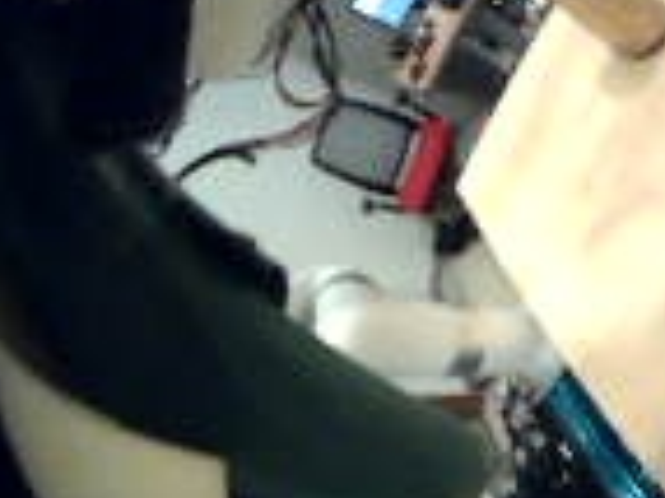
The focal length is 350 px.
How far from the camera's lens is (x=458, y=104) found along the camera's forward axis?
2.288m

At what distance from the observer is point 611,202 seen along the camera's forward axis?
12.30 inches

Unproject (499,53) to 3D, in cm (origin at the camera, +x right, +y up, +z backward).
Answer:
(105.8, 145.7, -219.6)

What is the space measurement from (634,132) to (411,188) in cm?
153.6

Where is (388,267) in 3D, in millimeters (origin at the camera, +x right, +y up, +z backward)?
(346, -117, -2350)

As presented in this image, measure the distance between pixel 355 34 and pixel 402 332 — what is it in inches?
96.94

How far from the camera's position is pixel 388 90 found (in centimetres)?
262.0

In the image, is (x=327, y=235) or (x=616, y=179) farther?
(x=327, y=235)

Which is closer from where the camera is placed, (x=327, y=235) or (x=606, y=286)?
(x=606, y=286)

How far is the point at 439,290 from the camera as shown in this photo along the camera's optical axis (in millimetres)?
2353

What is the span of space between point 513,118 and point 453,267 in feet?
5.698

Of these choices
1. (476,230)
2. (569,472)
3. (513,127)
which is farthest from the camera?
(476,230)

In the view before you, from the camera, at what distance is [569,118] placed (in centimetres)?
41.7

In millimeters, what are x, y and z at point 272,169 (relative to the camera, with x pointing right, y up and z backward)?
(-396, 460, -2402)

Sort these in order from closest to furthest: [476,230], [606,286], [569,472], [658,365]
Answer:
1. [658,365]
2. [606,286]
3. [569,472]
4. [476,230]

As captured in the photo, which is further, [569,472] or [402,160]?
[402,160]

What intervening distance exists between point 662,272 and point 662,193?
8.9cm

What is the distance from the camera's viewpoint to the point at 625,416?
25.8 cm

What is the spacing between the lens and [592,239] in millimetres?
337

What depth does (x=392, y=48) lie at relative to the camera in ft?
6.409

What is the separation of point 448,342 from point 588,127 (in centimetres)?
34.8

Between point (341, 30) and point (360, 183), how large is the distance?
3.722ft

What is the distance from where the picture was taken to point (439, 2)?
1523 mm
